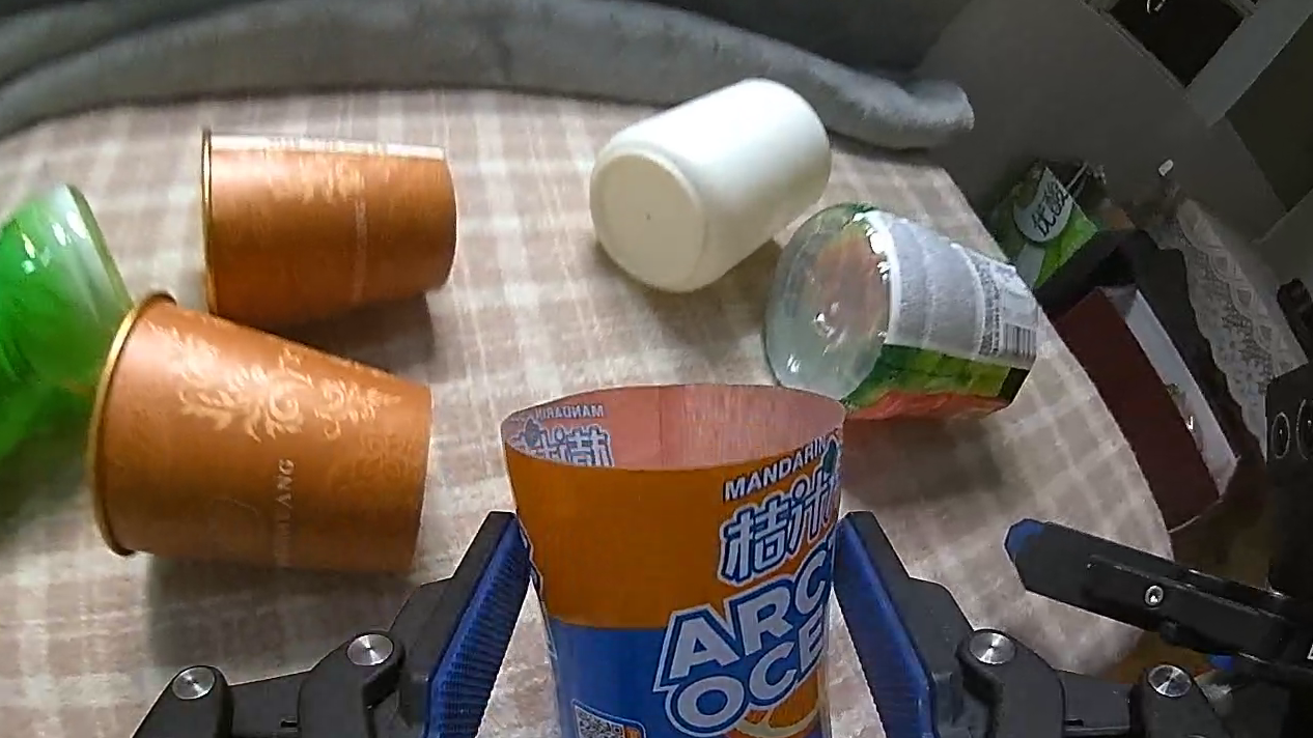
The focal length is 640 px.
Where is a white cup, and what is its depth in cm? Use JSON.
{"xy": [705, 185], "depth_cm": 22.6}
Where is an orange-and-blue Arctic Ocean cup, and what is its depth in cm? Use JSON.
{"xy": [695, 625], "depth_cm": 9.0}
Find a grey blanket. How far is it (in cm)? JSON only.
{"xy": [384, 24], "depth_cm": 25.5}
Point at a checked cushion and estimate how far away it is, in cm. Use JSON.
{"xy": [539, 314], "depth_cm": 24.5}
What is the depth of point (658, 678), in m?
0.092
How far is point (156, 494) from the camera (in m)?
0.105
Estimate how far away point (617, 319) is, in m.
0.258
